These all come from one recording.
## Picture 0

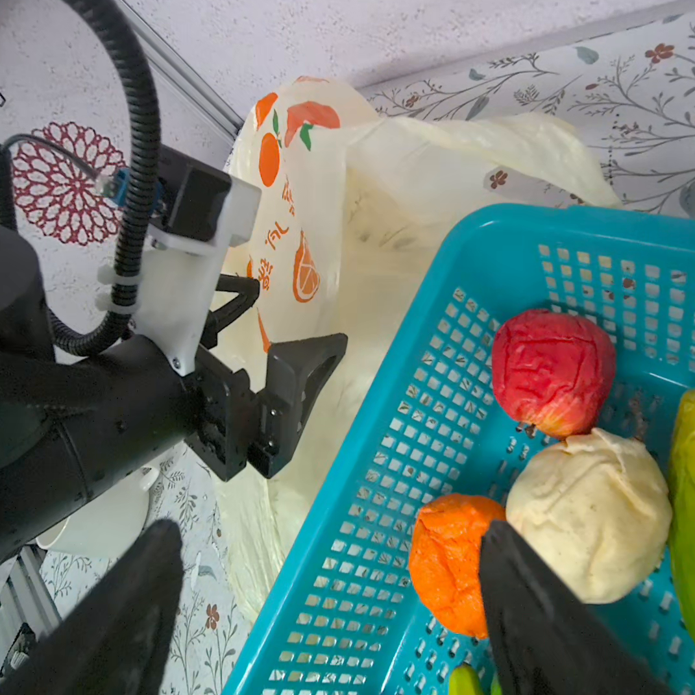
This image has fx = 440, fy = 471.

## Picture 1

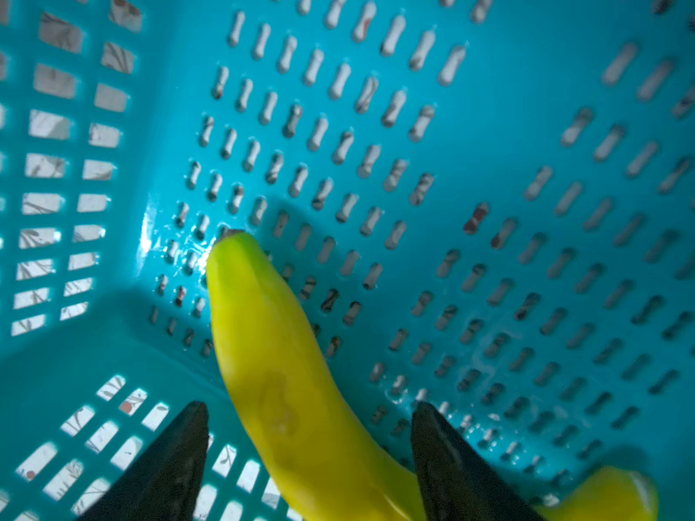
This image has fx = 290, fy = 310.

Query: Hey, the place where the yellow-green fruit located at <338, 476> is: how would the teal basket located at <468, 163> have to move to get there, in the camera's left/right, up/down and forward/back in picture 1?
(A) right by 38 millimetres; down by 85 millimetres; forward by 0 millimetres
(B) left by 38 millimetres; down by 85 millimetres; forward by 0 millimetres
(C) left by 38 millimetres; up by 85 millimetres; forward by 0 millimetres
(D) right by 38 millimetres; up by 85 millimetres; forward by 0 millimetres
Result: B
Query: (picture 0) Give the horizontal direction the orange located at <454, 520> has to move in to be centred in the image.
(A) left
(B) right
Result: A
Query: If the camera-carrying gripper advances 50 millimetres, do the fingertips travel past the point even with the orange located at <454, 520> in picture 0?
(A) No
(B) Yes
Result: A
